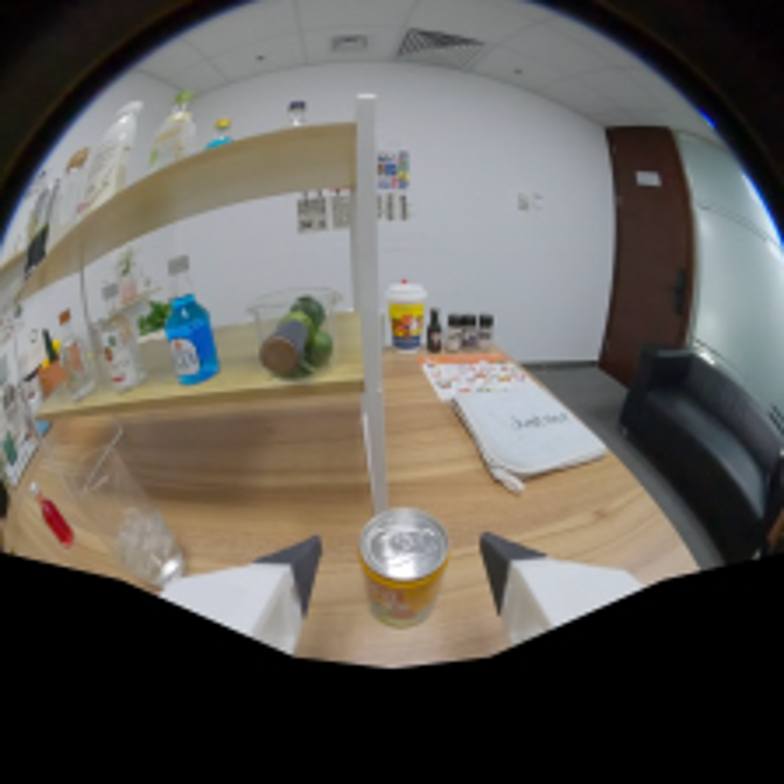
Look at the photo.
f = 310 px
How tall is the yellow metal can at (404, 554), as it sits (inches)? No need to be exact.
Approximately 4in.

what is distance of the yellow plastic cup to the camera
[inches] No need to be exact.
Approximately 24in.

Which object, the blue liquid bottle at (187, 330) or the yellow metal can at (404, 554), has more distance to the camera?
The blue liquid bottle.

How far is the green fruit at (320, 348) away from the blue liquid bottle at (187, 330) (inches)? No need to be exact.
Approximately 4in.

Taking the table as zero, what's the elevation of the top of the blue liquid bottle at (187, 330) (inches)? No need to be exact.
Approximately 10in.

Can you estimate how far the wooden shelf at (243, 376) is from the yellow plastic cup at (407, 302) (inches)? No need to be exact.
Approximately 18in.

